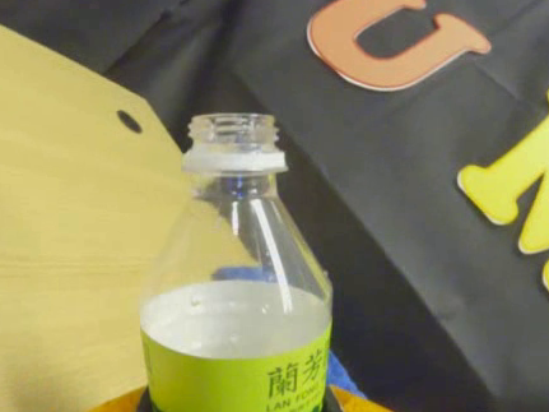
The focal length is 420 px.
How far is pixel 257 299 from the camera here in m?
0.105

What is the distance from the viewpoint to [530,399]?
0.454 metres

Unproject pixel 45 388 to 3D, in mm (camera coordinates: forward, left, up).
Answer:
(208, 145, -133)

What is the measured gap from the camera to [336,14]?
783mm

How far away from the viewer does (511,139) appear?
60.4 cm

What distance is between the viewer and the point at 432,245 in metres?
0.592

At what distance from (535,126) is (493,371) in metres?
0.458

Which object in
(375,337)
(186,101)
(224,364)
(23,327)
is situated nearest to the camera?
(224,364)

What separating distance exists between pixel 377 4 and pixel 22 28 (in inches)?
32.18

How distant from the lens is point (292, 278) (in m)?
0.111

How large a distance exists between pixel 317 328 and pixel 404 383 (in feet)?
1.783

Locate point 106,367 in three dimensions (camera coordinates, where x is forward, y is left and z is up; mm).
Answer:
(268, 126, -139)

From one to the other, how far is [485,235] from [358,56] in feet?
1.455

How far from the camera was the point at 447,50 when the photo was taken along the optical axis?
695mm

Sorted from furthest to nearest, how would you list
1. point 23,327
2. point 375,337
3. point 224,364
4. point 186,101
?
point 186,101 → point 375,337 → point 23,327 → point 224,364

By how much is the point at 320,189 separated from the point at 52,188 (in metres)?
0.423

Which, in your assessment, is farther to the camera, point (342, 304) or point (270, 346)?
point (342, 304)

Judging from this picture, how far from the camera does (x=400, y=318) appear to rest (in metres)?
0.574

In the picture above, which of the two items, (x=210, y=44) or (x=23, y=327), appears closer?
(x=23, y=327)

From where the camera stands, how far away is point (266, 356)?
0.100m

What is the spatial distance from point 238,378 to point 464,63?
77.8 cm

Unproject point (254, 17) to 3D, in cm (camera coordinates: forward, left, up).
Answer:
(83.3, 3.9, 48.3)
